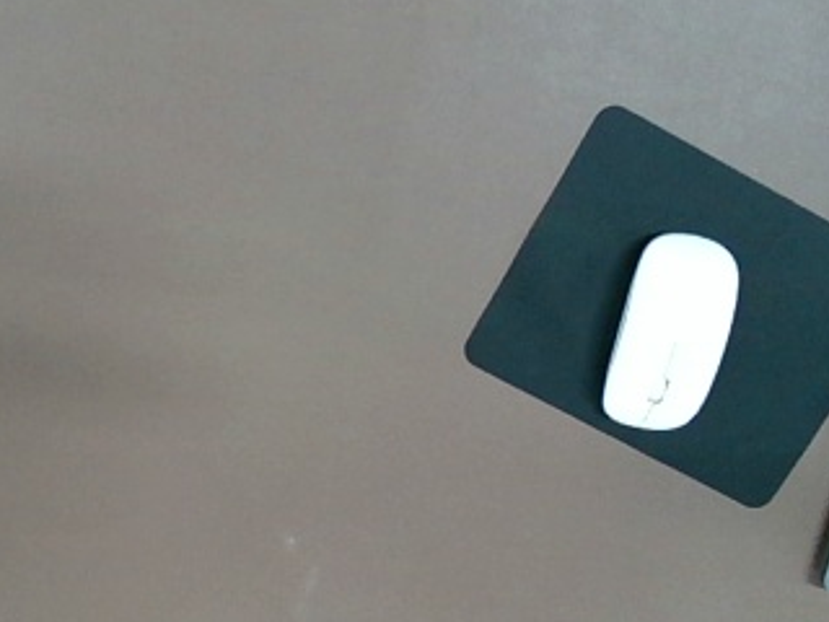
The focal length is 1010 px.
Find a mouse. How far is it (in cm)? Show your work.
Location: (682, 299)
Endpoints: (647, 428), (700, 236)
Size in the image = sqrt((700 - 647)**2 + (428 - 236)**2) = 199 px
Real size ~ 11.0 cm
Distance = focal length * real size / size in the image = 1010 * 11.0 / 199 = 55.8 cm
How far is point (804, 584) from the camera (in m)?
0.603
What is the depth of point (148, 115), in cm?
54.7
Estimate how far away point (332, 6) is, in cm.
53.2
